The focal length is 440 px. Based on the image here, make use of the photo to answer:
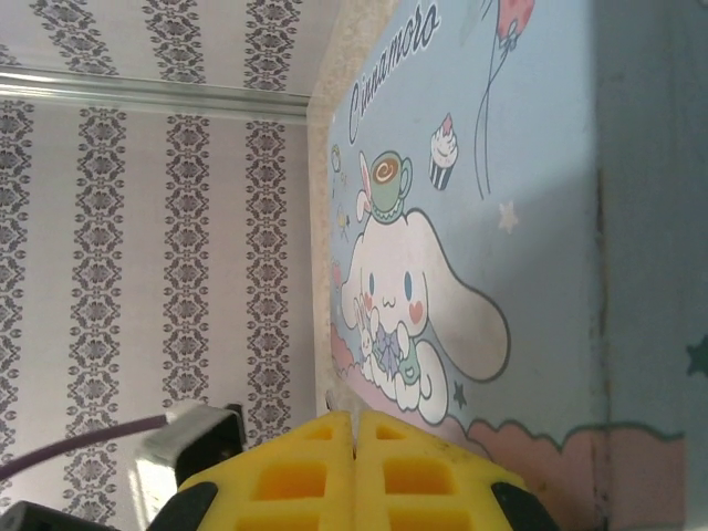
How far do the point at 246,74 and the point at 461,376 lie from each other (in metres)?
0.743

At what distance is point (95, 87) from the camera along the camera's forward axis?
0.706 m

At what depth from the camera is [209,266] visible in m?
0.736

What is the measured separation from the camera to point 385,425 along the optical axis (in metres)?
0.083

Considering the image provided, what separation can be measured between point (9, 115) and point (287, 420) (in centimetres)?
66.3

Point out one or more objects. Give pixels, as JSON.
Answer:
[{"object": "key", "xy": [334, 399]}]

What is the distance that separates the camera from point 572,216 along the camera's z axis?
0.063 metres

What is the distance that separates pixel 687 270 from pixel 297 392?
0.724 m

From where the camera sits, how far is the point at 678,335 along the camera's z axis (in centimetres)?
6.3

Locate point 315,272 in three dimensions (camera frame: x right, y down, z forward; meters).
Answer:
(-0.059, 0.004, 0.676)

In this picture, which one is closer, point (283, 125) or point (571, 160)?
point (571, 160)

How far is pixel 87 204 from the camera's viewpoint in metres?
0.698

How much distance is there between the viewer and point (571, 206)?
0.063 meters

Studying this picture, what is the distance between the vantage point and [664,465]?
62mm

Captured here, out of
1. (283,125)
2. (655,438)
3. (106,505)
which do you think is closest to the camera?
(655,438)

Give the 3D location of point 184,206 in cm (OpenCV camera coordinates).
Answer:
(-29.0, -10.9, 73.9)

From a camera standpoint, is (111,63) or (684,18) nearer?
(684,18)

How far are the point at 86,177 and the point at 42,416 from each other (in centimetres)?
37.5
